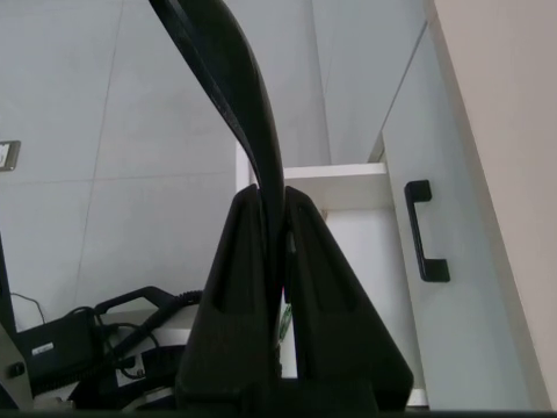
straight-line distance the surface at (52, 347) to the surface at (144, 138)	28 inches
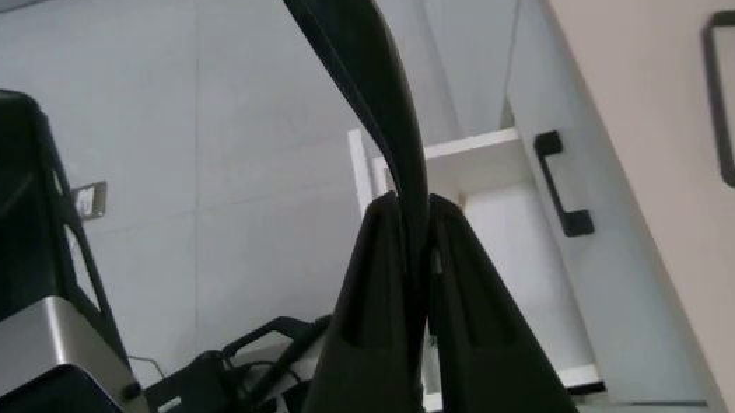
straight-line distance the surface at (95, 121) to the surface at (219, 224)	25 inches
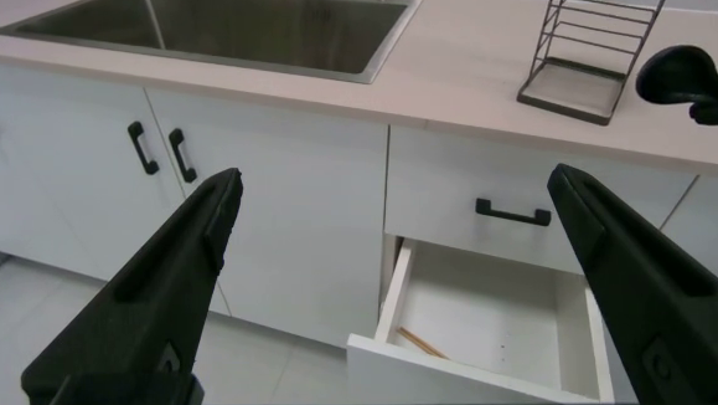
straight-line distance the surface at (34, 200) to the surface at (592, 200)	45 inches
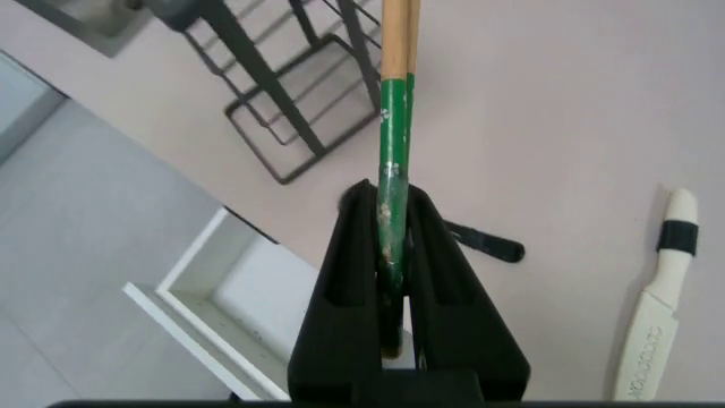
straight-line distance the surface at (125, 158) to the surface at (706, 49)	59 inches
